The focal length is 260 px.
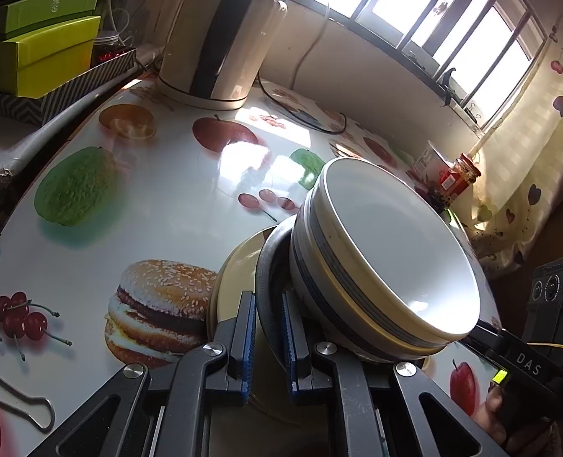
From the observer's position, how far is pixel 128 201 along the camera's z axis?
0.176m

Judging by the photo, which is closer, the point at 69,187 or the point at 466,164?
the point at 69,187

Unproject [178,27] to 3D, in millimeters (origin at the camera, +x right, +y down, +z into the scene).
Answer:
(-126, -259, 235)

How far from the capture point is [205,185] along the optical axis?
0.224 meters

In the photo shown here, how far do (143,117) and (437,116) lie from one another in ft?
2.382

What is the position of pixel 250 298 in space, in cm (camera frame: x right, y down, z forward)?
(-1.4, 3.1, 11.0)

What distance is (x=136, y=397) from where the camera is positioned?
0.050 m

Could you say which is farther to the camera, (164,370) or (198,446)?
(164,370)

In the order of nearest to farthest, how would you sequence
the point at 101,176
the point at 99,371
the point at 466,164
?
the point at 99,371, the point at 101,176, the point at 466,164

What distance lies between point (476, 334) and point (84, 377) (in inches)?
9.31

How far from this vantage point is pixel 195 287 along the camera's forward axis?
0.164 metres

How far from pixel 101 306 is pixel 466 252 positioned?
0.604 m

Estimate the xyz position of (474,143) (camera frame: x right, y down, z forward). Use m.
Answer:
(0.643, -0.283, 0.642)

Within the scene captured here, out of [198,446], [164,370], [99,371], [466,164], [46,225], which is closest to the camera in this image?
[198,446]

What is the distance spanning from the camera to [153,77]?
314mm

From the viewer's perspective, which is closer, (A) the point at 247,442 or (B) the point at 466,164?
(A) the point at 247,442

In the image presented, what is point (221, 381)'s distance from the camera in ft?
0.211

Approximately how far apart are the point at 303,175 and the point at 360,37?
43.6cm

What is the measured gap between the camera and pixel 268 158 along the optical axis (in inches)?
11.66

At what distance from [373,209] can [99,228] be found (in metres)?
0.185

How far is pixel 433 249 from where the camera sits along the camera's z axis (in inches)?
5.77

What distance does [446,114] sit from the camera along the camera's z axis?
0.581 m

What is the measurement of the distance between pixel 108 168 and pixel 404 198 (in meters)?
0.234
